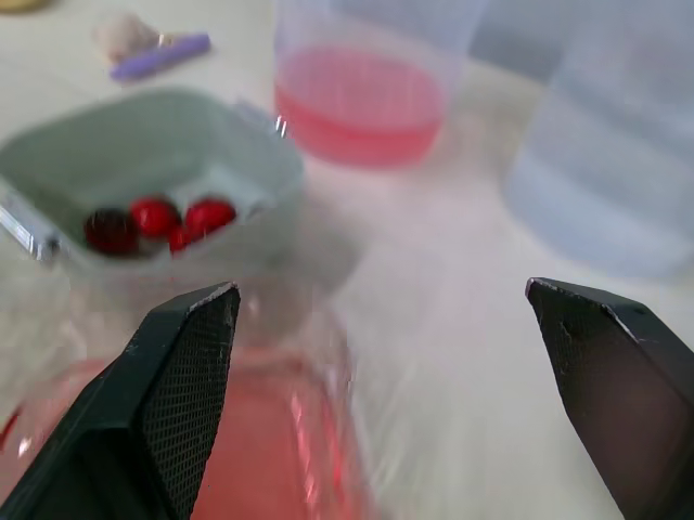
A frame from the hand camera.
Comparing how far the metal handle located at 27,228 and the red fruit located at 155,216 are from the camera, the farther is the red fruit.
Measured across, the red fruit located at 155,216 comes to 3 cm.
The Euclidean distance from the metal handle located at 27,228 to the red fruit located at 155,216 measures 8 cm.
